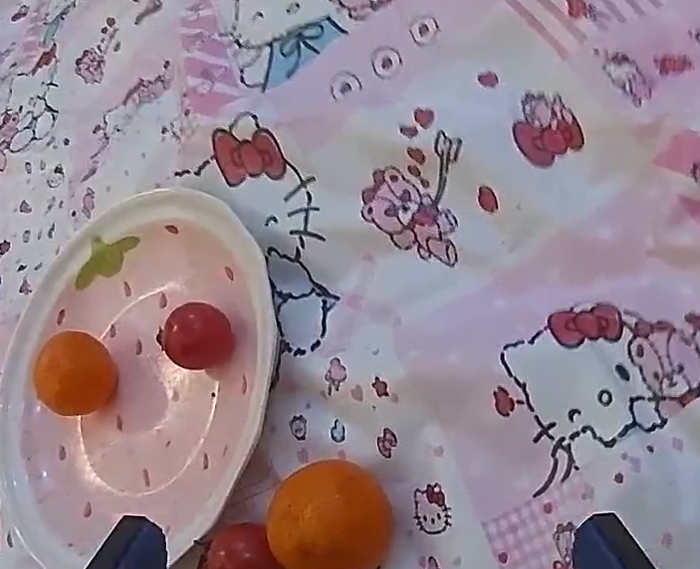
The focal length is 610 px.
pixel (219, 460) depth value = 25.3 centimetres
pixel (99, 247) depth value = 32.8 centimetres
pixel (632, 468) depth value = 15.5 centimetres
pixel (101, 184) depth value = 35.3 centimetres
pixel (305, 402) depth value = 23.4 centimetres
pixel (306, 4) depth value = 31.7 centimetres
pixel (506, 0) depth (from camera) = 23.9 centimetres
